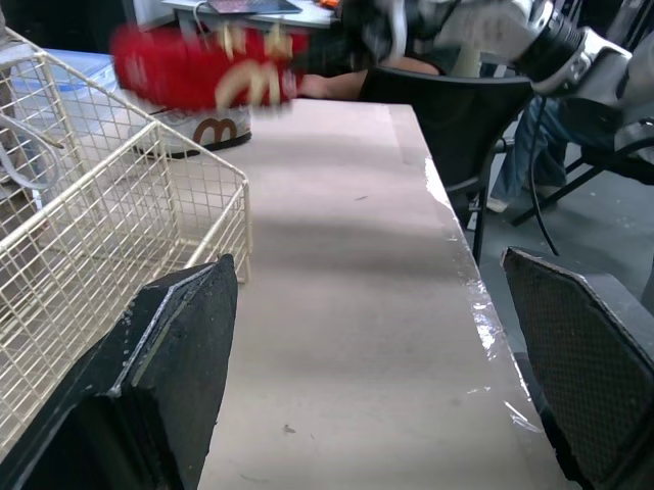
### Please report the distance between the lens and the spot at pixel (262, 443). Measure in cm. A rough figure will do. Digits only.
26

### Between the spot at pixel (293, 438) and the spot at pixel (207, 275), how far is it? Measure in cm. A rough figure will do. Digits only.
22

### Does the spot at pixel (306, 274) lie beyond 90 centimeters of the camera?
nope

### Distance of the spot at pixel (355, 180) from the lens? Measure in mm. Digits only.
527

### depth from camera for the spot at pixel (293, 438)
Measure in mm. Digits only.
261

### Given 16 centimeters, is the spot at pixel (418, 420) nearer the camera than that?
nope

